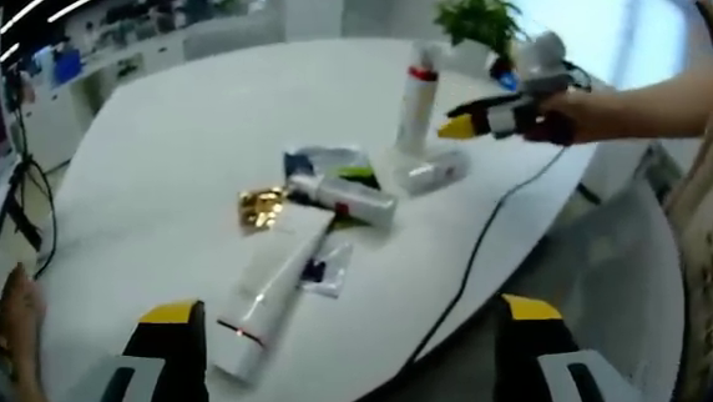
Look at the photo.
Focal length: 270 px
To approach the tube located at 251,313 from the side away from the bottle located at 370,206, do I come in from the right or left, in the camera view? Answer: Left
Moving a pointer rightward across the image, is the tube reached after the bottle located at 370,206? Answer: No
